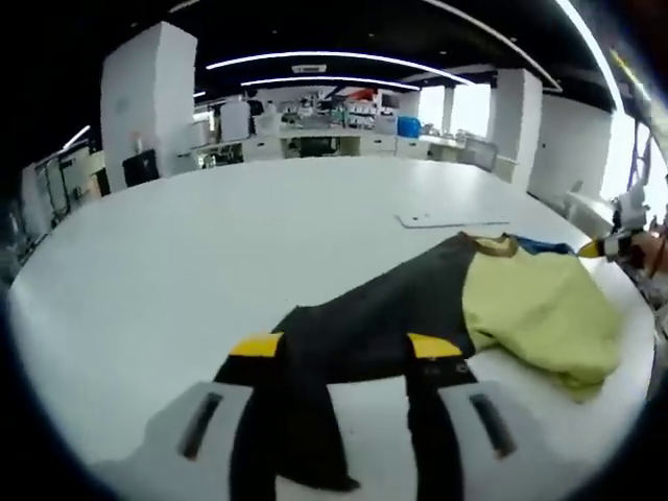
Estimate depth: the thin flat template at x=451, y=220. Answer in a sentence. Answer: I'd estimate 39.3 centimeters.
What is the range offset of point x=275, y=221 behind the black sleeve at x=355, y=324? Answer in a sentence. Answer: The gap is 18.0 centimeters.
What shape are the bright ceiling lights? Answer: They are long, thin strips that look curved through the wide lens.
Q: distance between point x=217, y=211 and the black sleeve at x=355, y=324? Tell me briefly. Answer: Somewhere around 37.5 centimeters.
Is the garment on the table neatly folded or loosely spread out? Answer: It is loosely spread out on the table.
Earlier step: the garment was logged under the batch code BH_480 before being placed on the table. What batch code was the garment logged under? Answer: The garment was logged under batch code BH_480.
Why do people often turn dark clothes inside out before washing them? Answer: It helps protect the outer side from fading and wear.
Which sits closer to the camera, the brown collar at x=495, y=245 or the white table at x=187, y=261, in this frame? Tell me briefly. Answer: Looks like the white table.
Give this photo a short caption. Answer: Robot gripper above a two-tone garment
